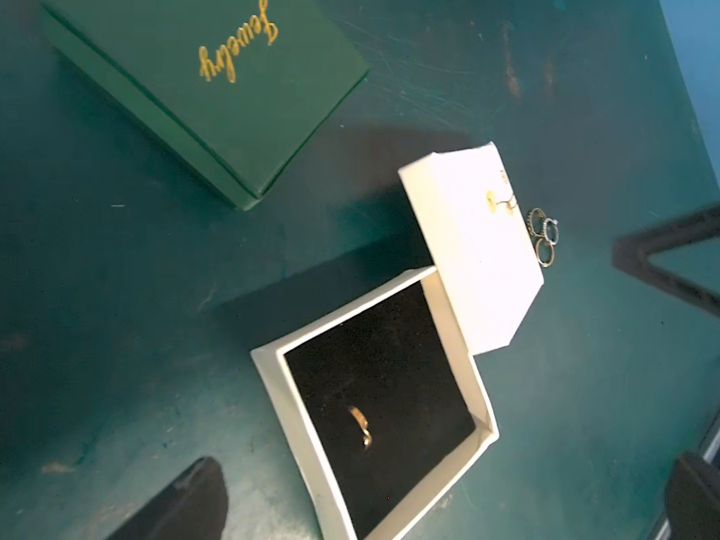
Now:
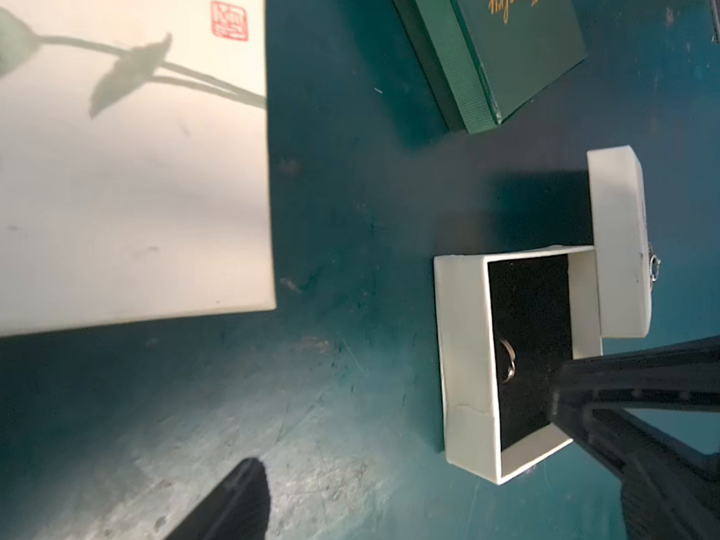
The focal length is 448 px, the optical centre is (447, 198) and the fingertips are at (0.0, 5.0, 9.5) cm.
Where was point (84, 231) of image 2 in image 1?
out of view
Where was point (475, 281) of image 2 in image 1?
[284, 374]
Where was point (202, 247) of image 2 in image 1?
out of view
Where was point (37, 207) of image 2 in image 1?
out of view
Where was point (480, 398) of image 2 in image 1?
[325, 490]
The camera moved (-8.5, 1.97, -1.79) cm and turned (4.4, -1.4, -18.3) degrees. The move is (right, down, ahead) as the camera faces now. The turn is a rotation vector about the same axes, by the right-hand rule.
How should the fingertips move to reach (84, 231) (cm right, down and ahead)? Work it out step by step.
Same point in image 1: out of view, so can't triangulate
Estimated depth ≈ 9.4 cm
Right of the camera = (x - centre x) · depth / focal length = (84 - 447) · 9.4 / 448 = -7.6 cm
Down from the camera = (y - centre y) · depth / focal length = (231 - 198) · 9.4 / 448 = 0.7 cm
Offset = (right, down, depth) - fingertips = (-7.6, 0.7, 9.4) - (0.0, 5.0, 9.5) = (-7.6, -4.3, -0.1) cm
Between the fingers? no
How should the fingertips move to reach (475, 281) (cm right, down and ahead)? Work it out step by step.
Same point in image 1: (284, 374)
Lens distortion: small
Without the rotation = (284, 374) rotated by (-4.4, 1.4, 18.3) degrees = (238, 352)
Parallax in x = 238 - 475 = -237 px
Pixels from centre = 238 - 447 = -209 px
Depth = (focal length · move right - pixels from centre · move ahead) / parallax = (448 · (-8.5) - (-209) · (-1.79)) / (-237) = (-3808 - 374.11) / (-237) = -4182.11 / (-237) = 17.6 cm
Right of the camera ≈ 1.1 cm
Down from the camera ≈ 3.0 cm
Offset = (right, down, depth) - fingertips = (1.1, 3.0, 17.6) - (0.0, 5.0, 9.5) = (1.1, -2.0, 8.1) cm
Between the fingers? no
